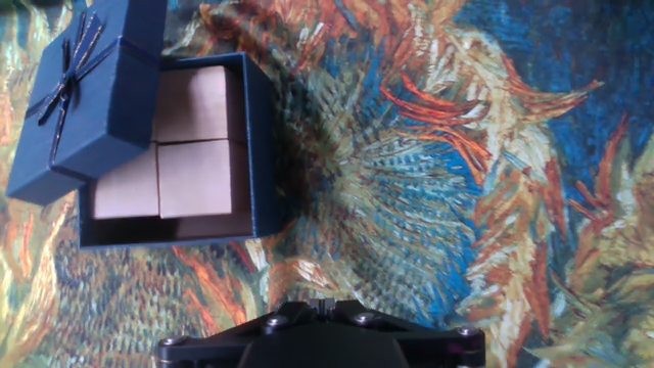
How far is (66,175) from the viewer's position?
0.347m

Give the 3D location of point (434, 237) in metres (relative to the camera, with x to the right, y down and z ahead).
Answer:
(0.091, 0.050, 0.401)

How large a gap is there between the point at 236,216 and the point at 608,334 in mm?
330

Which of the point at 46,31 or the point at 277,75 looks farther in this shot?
the point at 46,31

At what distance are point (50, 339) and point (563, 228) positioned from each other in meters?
0.480

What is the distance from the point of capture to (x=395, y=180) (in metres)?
0.409

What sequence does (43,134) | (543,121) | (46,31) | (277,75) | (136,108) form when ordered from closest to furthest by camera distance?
(136,108) < (43,134) < (543,121) < (277,75) < (46,31)

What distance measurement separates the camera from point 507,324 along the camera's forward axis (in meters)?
0.389

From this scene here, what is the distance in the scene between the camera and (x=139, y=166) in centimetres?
37.6

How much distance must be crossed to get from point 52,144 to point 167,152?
3.16 inches

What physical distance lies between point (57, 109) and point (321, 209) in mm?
228

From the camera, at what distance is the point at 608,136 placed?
390mm

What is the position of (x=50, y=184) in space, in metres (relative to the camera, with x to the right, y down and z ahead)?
(-0.216, 0.004, 0.359)

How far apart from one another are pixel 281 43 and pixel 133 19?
0.129 meters

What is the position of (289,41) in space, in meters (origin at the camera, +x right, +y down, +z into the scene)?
(-0.037, -0.128, 0.426)

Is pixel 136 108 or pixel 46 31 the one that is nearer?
pixel 136 108

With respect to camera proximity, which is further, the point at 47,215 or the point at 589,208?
the point at 47,215

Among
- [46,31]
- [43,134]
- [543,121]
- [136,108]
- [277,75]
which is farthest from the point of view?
[46,31]

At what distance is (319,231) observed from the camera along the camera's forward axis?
1.353ft

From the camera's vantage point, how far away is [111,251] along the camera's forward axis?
44.1cm

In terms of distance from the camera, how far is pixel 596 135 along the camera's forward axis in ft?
1.283

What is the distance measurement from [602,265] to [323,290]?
23.4 centimetres

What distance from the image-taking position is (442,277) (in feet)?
1.305
